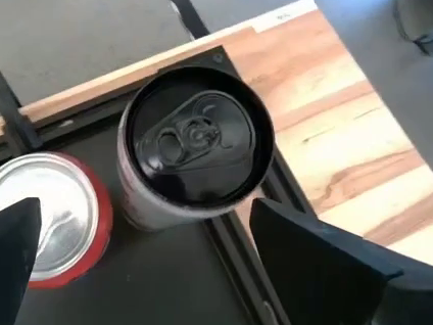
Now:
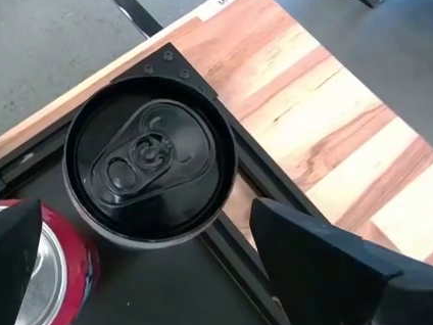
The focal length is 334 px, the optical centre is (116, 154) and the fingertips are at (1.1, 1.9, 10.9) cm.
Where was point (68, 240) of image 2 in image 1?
[102, 198]
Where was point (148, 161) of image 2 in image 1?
[196, 141]
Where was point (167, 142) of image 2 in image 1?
[216, 128]
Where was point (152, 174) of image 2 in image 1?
[197, 152]
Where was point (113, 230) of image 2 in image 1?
[155, 191]
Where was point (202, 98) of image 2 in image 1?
[255, 97]
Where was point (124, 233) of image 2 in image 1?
[163, 195]
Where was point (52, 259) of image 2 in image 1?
[86, 209]
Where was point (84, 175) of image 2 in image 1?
[137, 140]
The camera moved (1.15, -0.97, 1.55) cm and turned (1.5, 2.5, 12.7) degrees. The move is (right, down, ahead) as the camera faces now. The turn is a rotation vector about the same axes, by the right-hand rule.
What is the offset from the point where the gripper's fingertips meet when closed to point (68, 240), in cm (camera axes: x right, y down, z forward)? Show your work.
Same point in image 1: (102, 198)
Lens distortion: small
Corrected for the turn = (102, 198) rotated by (-1.5, -2.5, -12.7) degrees = (98, 211)
Parallax in x = 98 - 68 = 30 px
Pixels from centre = 98 - 116 = -18 px
Depth = (focal length * move right - pixels from centre * move ahead) / parallax = (334 * 1.15 - (-18) * 1.55) / 30 = (384.1 - (-27.9)) / 30 = 412 / 30 = 13.7 cm
Right of the camera = (x - centre x) * depth / focal length = (68 - 116) * 13.7 / 334 = -2.0 cm
Down from the camera = (y - centre y) * depth / focal length = (240 - 154) * 13.7 / 334 = 3.5 cm
From the fingertips = (right, down, depth) - fingertips = (-2.0, 3.5, 13.7) - (1.1, 1.9, 10.9) = (-3.1, 1.6, 2.8) cm
Is that point where the fingertips would close? no
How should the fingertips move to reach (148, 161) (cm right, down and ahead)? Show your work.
Same point in image 1: (196, 141)
Lens distortion: small
Corrected for the turn = (196, 141) rotated by (-1.5, -2.5, -12.7) degrees = (177, 134)
Parallax in x = 177 - 148 = 29 px
Pixels from centre = 177 - 116 = 61 px
Depth = (focal length * move right - pixels from centre * move ahead) / parallax = (334 * 1.15 - 61 * 1.55) / 29 = (384.1 - 94.55) / 29 = 289.55 / 29 = 10.0 cm
Right of the camera = (x - centre x) * depth / focal length = (148 - 116) * 10.0 / 334 = 1.0 cm
Down from the camera = (y - centre y) * depth / focal length = (161 - 154) * 10.0 / 334 = 0.2 cm
From the fingertips = (right, down, depth) - fingertips = (1.0, 0.2, 10.0) - (1.1, 1.9, 10.9) = (-0.1, -1.7, -0.9) cm
Is that point where the fingertips would close? no
